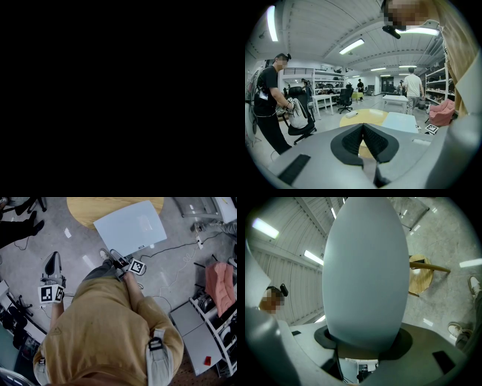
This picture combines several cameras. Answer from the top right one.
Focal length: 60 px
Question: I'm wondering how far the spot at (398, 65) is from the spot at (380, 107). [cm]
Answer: 377.1 cm

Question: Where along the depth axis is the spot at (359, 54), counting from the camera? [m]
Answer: 2.807 m or so.

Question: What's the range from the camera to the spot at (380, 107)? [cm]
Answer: That's 282.4 cm.

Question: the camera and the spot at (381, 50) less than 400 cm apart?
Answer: Yes

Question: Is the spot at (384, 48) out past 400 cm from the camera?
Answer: No

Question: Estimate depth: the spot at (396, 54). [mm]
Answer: Maybe 2264 mm.

